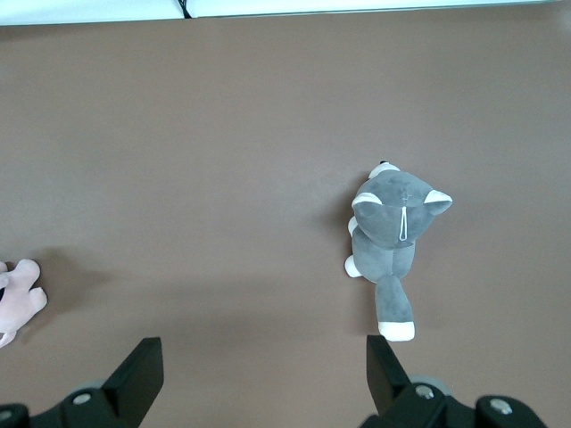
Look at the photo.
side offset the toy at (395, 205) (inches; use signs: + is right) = 6.4
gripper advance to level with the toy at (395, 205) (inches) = 12.4
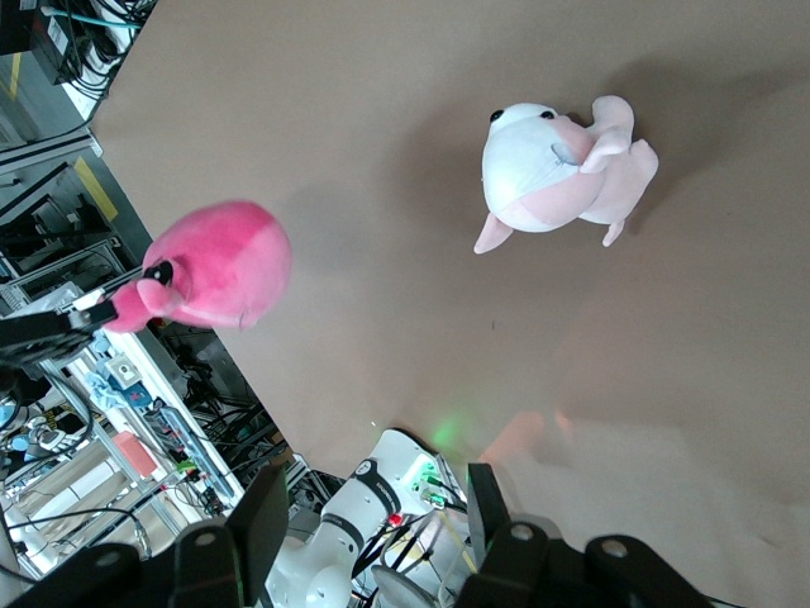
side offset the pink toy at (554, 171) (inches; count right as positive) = 5.1
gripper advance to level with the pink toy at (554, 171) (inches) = 9.6
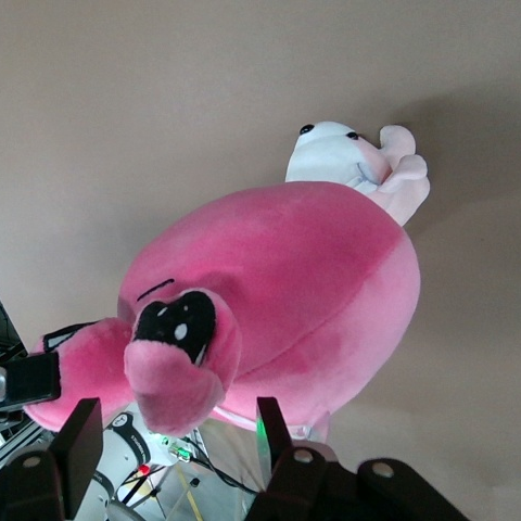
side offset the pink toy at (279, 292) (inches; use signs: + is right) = 1.8
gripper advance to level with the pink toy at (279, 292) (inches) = 1.4
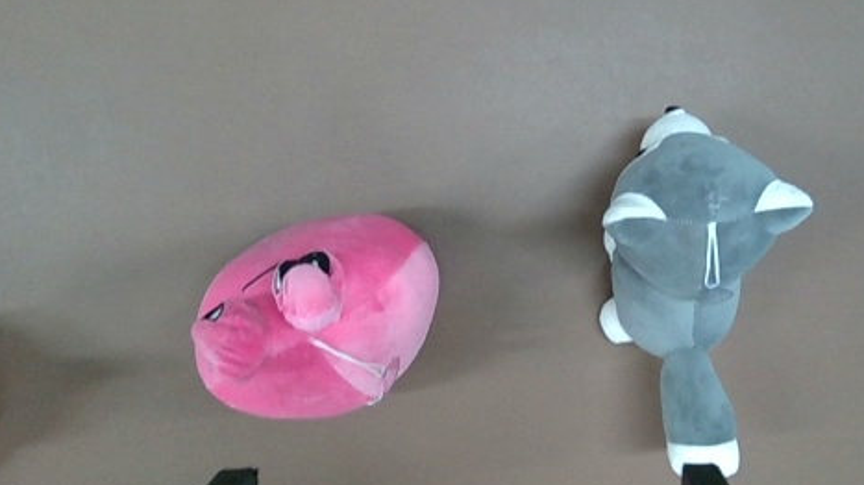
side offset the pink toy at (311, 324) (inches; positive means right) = -4.4
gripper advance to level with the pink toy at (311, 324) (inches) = 10.5
